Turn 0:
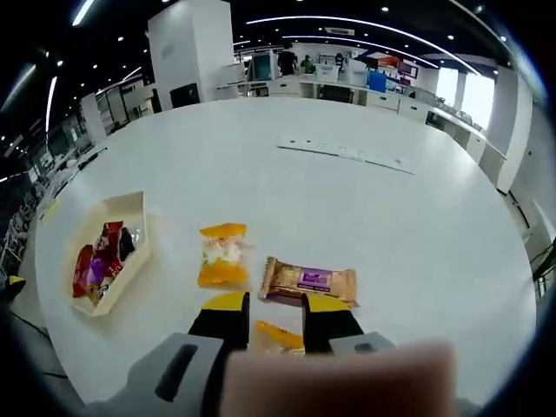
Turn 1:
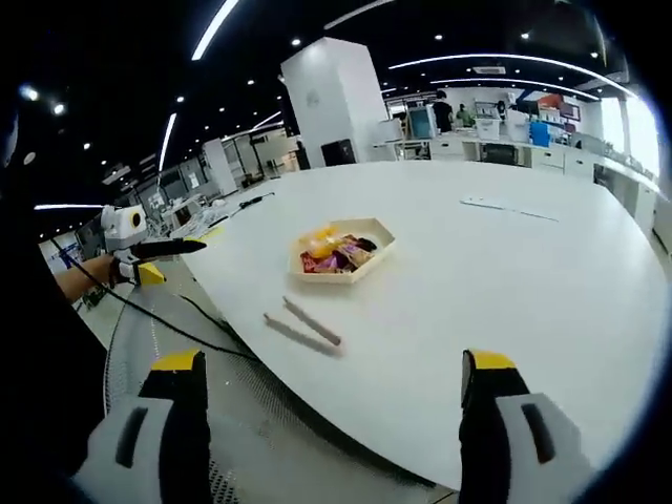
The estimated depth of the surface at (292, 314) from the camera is 32.8 centimetres.
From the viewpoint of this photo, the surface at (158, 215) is 476.3 centimetres away.
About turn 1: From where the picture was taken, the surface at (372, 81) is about 262.3 centimetres away.
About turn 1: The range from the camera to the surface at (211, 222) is 102.2 centimetres.
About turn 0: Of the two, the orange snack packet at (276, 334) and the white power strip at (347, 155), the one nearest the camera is the orange snack packet.
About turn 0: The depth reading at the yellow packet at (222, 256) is 16.3 centimetres.
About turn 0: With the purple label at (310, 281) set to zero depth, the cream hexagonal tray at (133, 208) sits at 8.2 centimetres.
